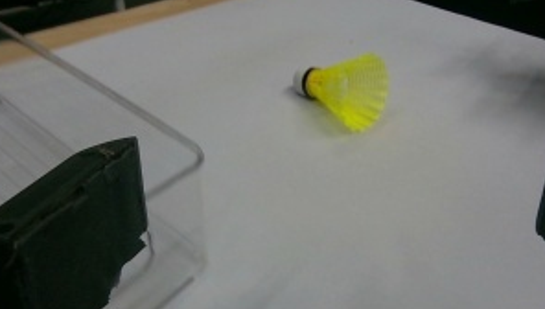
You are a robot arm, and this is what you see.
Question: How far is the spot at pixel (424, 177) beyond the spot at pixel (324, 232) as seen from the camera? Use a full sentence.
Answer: The depth of the spot at pixel (424, 177) exceeds that of the spot at pixel (324, 232) by 4.3 centimetres.

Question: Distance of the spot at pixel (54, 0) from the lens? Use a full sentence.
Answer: Along the camera's viewing axis, the spot at pixel (54, 0) is 207.6 centimetres out.

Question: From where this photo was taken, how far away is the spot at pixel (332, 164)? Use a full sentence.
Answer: From where the picture was taken, the spot at pixel (332, 164) is about 29.8 centimetres away.

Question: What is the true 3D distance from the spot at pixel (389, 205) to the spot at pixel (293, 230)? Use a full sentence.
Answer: The vector from the spot at pixel (389, 205) to the spot at pixel (293, 230) has a length of 7.0 centimetres.

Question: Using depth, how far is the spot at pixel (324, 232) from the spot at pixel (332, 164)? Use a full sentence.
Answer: The vector from the spot at pixel (324, 232) to the spot at pixel (332, 164) has a length of 6.5 centimetres.

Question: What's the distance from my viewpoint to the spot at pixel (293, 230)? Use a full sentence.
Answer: Along the camera's viewing axis, the spot at pixel (293, 230) is 24.9 centimetres out.

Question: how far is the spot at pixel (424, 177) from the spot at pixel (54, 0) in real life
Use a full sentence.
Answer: The straight-line distance between the spot at pixel (54, 0) and the spot at pixel (424, 177) is 230.0 centimetres.

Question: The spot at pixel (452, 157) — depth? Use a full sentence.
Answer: The camera is separated from the spot at pixel (452, 157) by 31.1 centimetres.

